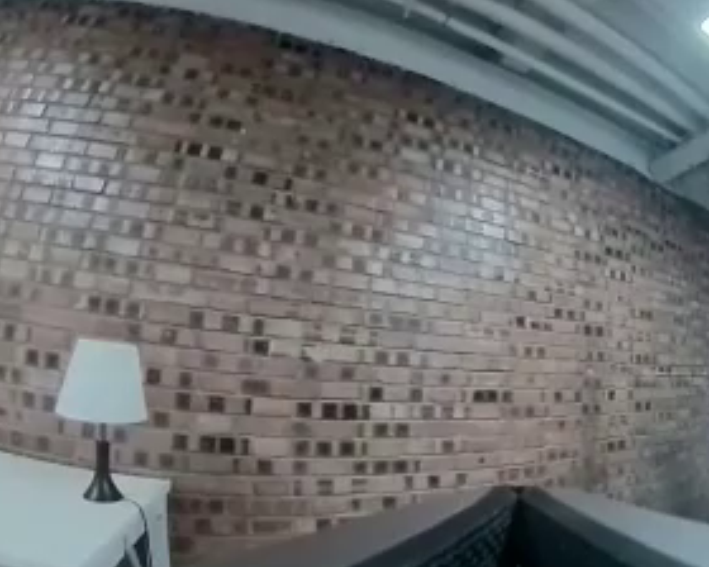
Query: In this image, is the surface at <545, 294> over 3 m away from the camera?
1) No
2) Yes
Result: 1
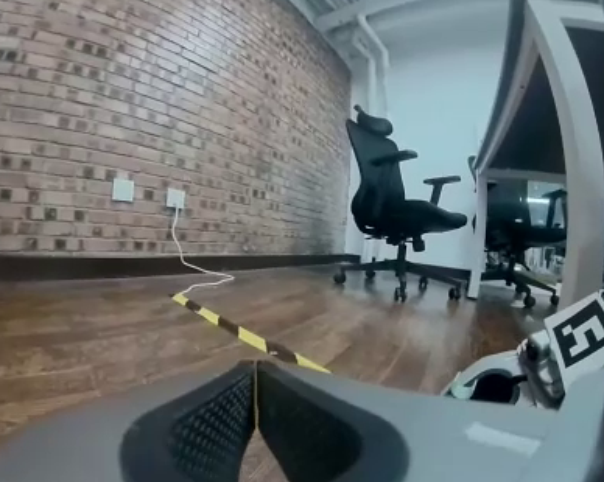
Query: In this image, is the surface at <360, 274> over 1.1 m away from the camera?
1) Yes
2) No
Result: 1
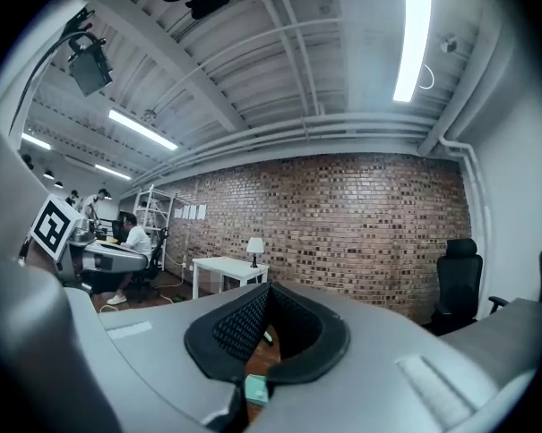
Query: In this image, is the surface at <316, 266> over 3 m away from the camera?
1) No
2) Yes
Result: 1
